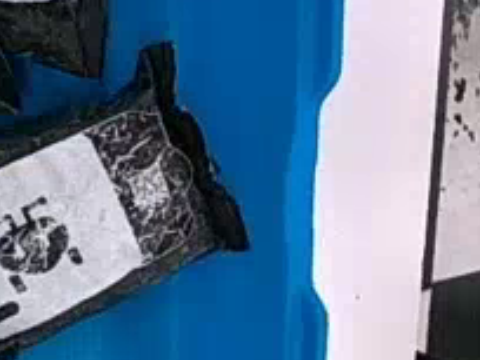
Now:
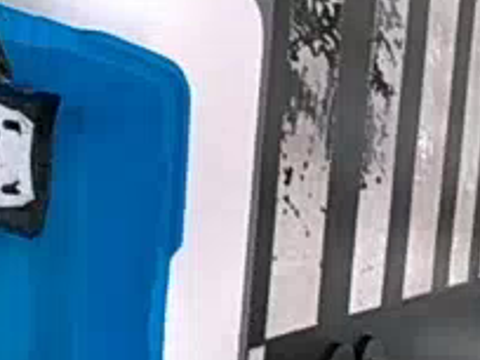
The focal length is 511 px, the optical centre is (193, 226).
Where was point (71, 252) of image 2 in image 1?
hidden
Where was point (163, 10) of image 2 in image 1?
out of view
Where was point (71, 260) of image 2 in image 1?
hidden
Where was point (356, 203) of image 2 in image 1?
out of view
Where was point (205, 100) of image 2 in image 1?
out of view
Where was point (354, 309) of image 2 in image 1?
out of view
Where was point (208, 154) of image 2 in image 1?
out of view
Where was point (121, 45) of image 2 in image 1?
out of view
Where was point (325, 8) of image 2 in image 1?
out of view
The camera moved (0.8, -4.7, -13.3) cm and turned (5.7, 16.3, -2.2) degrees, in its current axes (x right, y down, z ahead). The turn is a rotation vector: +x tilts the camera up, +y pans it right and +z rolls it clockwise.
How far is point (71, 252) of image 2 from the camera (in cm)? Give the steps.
Same point in image 1: hidden, so can't triangulate
Estimated depth ≈ 35.3 cm
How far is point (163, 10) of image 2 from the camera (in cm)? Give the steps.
Same point in image 1: out of view, so can't triangulate
Estimated depth ≈ 40.1 cm
